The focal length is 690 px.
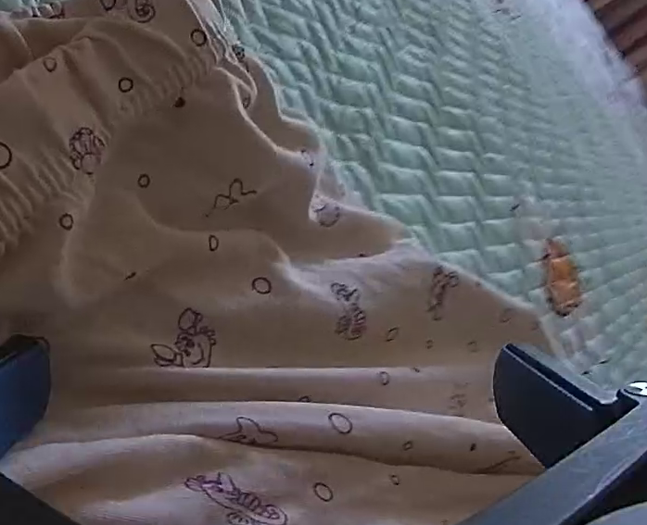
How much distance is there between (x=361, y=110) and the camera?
0.991 feet

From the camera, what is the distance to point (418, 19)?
1.392 feet

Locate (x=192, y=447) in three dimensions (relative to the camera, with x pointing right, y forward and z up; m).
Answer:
(-0.028, 0.144, -0.040)

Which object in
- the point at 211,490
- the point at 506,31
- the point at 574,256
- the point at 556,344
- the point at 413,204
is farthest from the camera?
the point at 506,31

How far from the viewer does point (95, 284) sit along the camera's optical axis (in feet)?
0.453

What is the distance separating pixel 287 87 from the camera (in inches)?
10.09

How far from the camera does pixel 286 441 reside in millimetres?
159

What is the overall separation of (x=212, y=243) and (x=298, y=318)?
3.2cm

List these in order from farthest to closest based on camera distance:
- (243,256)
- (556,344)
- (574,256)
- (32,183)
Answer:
(574,256) → (556,344) → (243,256) → (32,183)

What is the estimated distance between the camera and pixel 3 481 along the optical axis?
0.073 metres

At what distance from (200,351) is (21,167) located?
0.195 ft

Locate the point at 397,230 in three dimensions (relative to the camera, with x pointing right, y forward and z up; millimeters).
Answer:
(24, 224, 10)

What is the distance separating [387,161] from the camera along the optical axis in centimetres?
30.1

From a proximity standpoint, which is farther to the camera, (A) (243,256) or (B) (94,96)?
(A) (243,256)

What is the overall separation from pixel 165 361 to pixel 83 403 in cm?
2.0

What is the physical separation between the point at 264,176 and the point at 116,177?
4.4 centimetres

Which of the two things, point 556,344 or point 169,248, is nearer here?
point 169,248

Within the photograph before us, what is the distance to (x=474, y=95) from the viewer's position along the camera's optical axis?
44.2 centimetres

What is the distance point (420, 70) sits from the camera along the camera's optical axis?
39.0 cm

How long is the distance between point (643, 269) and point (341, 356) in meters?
0.606

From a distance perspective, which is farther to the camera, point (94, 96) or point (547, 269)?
point (547, 269)

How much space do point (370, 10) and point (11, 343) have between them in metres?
0.307

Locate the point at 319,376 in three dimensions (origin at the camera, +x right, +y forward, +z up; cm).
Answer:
(-0.1, 17.6, -2.9)
